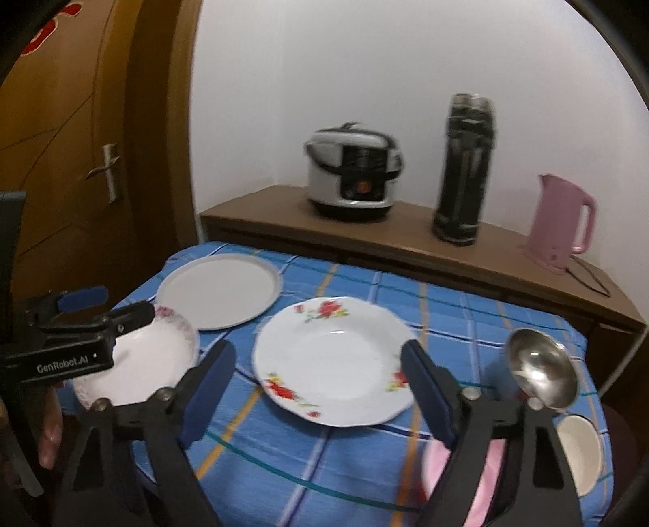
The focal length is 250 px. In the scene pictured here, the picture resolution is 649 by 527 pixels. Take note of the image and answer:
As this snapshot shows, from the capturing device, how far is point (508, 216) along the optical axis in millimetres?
632

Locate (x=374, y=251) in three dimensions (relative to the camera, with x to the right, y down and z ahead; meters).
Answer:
(0.106, -0.048, 0.450)

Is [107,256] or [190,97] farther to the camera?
[107,256]

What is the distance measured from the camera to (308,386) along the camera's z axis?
0.759 feet

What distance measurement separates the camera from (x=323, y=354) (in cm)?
27.0

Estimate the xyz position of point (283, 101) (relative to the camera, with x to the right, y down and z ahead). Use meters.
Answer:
(-0.118, -0.619, 0.710)

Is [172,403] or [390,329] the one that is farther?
[390,329]

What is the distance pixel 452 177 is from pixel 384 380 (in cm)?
40.9

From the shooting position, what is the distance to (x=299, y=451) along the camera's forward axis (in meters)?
0.172

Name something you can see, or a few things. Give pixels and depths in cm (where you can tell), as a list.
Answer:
- blue checked cloth (365, 458): 16.7 cm
- small cream bowl (578, 450)
- rose plate (329, 361): 26.1 cm
- pink bowl (487, 462)
- steel bowl (542, 371)

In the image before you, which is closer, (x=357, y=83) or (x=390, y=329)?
(x=390, y=329)

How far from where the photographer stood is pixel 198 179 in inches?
20.45

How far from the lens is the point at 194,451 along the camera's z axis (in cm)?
15.6

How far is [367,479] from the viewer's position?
0.489 feet

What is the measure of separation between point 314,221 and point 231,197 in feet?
0.978

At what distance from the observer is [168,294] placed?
0.342 meters

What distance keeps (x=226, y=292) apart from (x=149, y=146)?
40.6cm

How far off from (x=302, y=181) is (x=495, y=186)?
0.671 m
